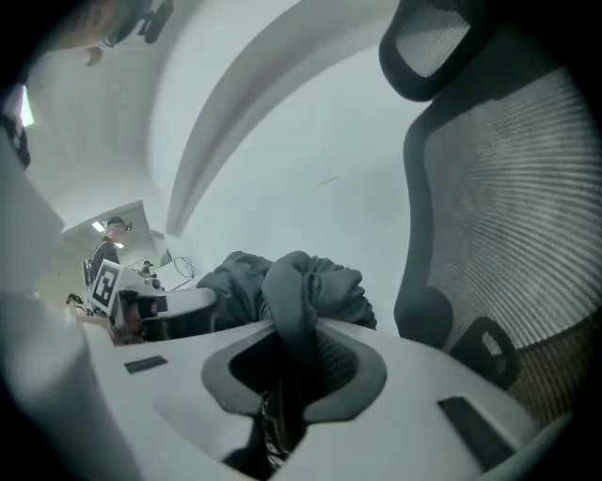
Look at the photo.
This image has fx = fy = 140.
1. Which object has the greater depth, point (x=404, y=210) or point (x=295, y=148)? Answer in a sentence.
For point (x=404, y=210) versus point (x=295, y=148), the deeper object is point (x=295, y=148).
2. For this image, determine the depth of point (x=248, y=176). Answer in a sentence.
The distance between the lens and point (x=248, y=176) is 56.3 centimeters.
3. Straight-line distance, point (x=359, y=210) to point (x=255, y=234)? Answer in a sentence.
Measured in 3D, the distance from point (x=359, y=210) to point (x=255, y=234) is 49.3 centimeters.
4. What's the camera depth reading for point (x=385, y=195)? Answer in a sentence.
Seen from the camera, point (x=385, y=195) lies at a depth of 34.8 centimeters.
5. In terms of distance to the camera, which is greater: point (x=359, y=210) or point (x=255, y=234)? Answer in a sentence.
Between point (x=255, y=234) and point (x=359, y=210), the one that lies farther from the camera is point (x=255, y=234).
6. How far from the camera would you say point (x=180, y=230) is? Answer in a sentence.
The distance between the lens and point (x=180, y=230) is 139.9 centimeters.
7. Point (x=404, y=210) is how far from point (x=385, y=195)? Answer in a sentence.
The real-world distance between point (x=385, y=195) and point (x=404, y=210) is approximately 6.9 centimeters.
